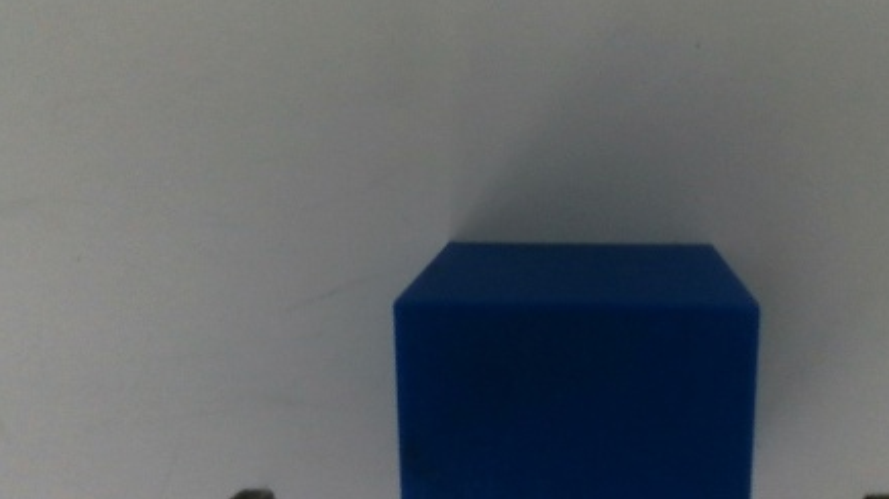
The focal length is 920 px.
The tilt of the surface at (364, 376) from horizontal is 0°.
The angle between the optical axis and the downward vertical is 12°.
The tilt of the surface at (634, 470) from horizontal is 1°.
